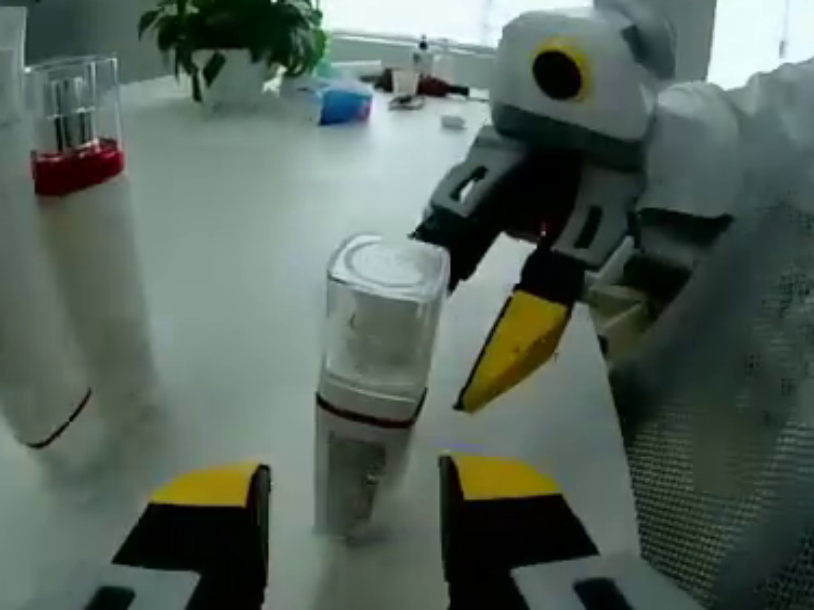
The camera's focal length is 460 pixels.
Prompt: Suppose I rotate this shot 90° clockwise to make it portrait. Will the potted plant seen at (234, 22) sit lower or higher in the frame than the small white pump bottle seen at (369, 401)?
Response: Higher.

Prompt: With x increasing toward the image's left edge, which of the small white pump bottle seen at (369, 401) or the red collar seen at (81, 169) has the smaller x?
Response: The small white pump bottle.

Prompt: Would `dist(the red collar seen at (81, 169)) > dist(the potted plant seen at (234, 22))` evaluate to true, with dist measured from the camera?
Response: No.

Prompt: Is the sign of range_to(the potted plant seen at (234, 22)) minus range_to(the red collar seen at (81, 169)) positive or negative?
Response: Positive.

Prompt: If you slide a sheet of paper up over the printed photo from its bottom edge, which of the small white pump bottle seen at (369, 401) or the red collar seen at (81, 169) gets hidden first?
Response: The small white pump bottle.

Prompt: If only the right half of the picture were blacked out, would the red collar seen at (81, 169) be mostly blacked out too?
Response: No.

